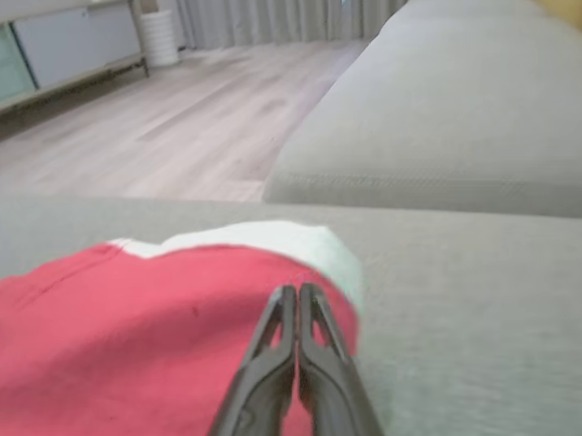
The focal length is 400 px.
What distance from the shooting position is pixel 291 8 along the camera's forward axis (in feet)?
11.180

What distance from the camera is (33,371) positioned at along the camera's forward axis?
0.406 ft

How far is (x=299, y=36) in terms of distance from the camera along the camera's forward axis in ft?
11.446

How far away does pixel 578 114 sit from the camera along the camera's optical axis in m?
0.477

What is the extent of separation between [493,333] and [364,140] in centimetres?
34.8

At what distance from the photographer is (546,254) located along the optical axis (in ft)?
0.785

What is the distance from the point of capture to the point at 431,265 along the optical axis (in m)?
0.237

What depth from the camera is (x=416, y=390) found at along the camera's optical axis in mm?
159

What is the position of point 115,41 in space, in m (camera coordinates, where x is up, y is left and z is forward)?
(1.073, 1.076, 2.567)

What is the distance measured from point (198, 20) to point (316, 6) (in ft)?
3.464

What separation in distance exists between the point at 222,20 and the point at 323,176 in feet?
11.775

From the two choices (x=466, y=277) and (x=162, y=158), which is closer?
(x=466, y=277)

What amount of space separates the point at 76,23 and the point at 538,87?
2.454m

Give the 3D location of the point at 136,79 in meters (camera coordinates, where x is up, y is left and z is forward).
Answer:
(0.959, 1.070, 2.902)

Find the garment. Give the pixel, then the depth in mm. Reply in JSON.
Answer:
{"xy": [112, 362], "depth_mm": 127}

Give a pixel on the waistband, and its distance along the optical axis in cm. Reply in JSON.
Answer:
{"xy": [259, 239], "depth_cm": 15.7}

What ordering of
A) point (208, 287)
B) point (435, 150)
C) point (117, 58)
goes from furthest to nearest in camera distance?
point (117, 58) > point (435, 150) > point (208, 287)

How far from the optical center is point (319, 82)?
7.405 feet

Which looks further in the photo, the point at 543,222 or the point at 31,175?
the point at 31,175
